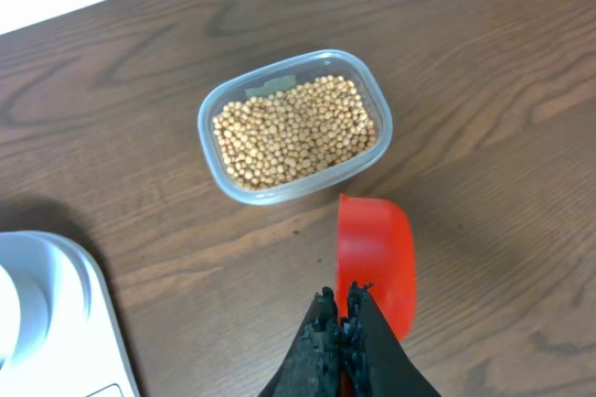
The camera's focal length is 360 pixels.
Verify: width of the bowl at (296, 71) > 8 centimetres? (Y/N) Y
Could you tell me how far apart the bowl at (296, 71) and the scale at (77, 365) really are? Tell me briefly. Going straight from the bowl at (296, 71) to the scale at (77, 365) covers 31.2 centimetres.
